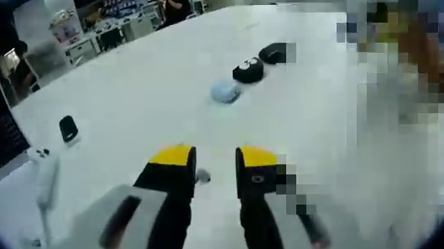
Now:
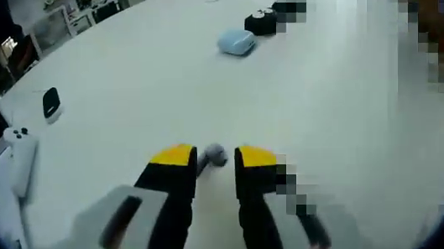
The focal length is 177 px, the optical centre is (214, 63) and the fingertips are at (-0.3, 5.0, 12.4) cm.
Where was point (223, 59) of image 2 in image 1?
[214, 105]
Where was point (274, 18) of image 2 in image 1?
[259, 68]
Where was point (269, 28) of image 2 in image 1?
[254, 76]
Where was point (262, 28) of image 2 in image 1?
[248, 78]
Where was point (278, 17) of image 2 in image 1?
[264, 65]
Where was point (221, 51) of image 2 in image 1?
[212, 98]
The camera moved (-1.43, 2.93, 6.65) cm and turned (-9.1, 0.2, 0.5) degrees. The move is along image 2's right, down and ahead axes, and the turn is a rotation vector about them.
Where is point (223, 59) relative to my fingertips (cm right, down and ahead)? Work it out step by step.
In image 1: (214, 105)
Lens distortion: small
Corrected for the turn = (214, 105) rotated by (9.1, -0.2, -0.5) degrees = (214, 76)
Disparity in y = 76 - 59 = 17 px
Pixels from centre = 76 - 63 = 13 px
Depth = (focal length · move down - pixels from centre · move ahead) / disparity = (177 · 2.93 - 13 · 6.65) / 17 = (518.61 - 86.45) / 17 = 432.16 / 17 = 25.4 cm
Right of the camera = (x - centre x) · depth / focal length = (223 - 214) · 25.4 / 177 = 1.3 cm
Down from the camera = (y - centre y) · depth / focal length = (59 - 63) · 25.4 / 177 = -0.6 cm
Offset = (right, down, depth) - fingertips = (1.3, -0.6, 25.4) - (-0.3, 5.0, 12.4) = (1.6, -5.6, 13.0) cm
Between the fingers? no
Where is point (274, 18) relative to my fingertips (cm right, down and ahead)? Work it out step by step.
In image 1: (259, 68)
Lens distortion: too large to triangulate
Estimated depth ≈ 27.6 cm
Right of the camera ≈ 9.9 cm
Down from the camera ≈ -7.4 cm
Offset = (right, down, depth) - fingertips = (9.9, -7.4, 27.6) - (-0.3, 5.0, 12.4) = (10.2, -12.4, 15.2) cm
Between the fingers? no
